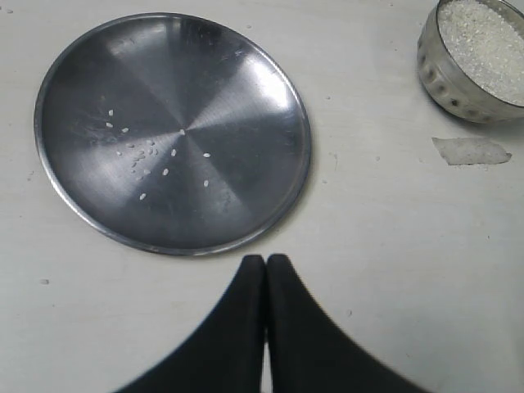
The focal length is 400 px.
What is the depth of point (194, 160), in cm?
30.3
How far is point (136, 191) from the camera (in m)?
0.28
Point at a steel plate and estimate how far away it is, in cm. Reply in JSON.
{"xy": [238, 98], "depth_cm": 33.2}
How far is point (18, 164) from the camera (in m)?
0.27
